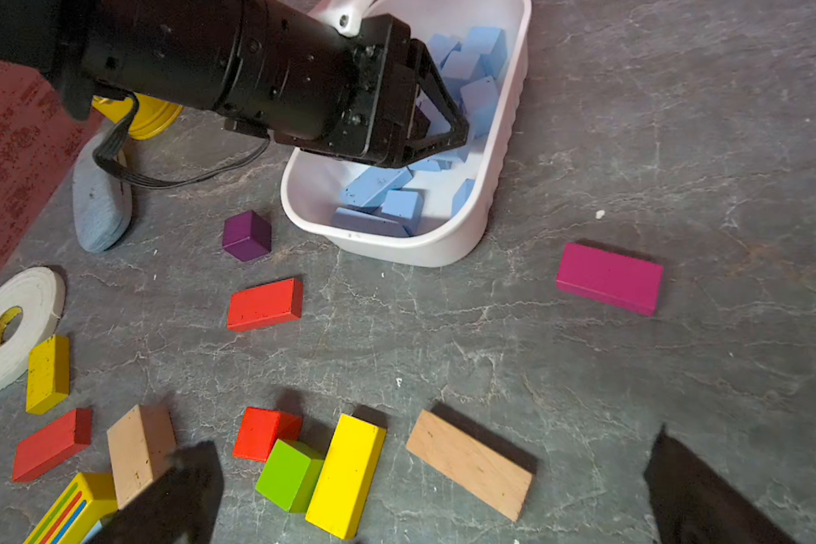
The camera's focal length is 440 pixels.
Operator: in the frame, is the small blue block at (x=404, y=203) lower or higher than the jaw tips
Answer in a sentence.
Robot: In the frame, the small blue block at (x=404, y=203) appears higher than the jaw tips.
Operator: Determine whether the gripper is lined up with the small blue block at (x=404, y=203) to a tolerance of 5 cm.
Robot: no
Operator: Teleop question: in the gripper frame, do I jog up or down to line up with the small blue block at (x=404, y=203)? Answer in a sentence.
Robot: In the gripper's own frame, the vertical direction toward the small blue block at (x=404, y=203) is down.
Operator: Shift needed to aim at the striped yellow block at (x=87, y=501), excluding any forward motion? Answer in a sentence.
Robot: Pointing the fingers straight at the striped yellow block at (x=87, y=501) calls for a shift of 24.4 cm left and 21.7 cm down.
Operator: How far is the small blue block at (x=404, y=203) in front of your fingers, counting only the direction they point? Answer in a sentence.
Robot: Measured along the approach axis, the fingertips are short of the small blue block at (x=404, y=203) by 26.3 cm.
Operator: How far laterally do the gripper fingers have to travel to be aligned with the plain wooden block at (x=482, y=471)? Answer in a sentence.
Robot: The sideways correction needed to align the end effector with the plain wooden block at (x=482, y=471) is 3.0 cm right.
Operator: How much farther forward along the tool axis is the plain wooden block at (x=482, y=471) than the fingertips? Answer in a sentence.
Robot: The approach-axis offset between the TCP and the plain wooden block at (x=482, y=471) is 10.4 cm.
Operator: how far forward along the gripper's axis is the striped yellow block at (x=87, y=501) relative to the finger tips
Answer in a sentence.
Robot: Only counting the approach direction, the striped yellow block at (x=87, y=501) is forward of the fingertip plane by 13.0 cm.
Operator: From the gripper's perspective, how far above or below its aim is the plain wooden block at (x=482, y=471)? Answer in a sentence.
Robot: In the end effector frame, the vertical misalignment between the approach axis and the plain wooden block at (x=482, y=471) is 14.5 cm down.
